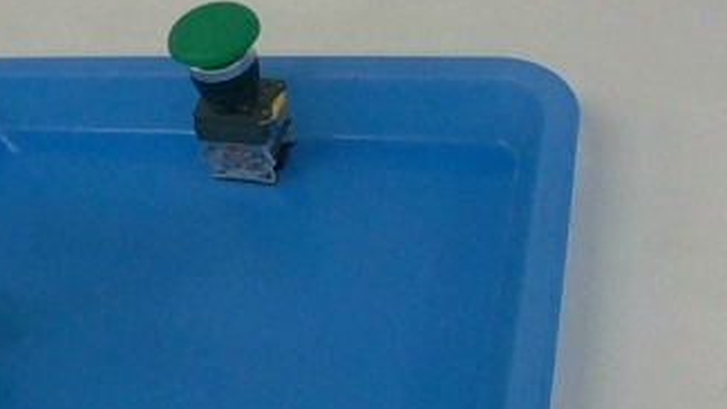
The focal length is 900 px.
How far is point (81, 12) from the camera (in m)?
0.535
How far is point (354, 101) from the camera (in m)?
0.397
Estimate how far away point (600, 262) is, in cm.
34.3
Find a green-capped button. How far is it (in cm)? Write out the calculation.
Position in the image: (213, 32)
Edge pixels: (168, 36), (256, 36)
Apparent size = 256 - 168 = 88 px
Real size ≈ 3.6 cm
Depth = focal length * real size / apparent size = 900 * 3.6 / 88 = 36.8 cm
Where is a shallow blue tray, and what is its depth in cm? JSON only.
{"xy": [343, 322], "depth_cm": 34.9}
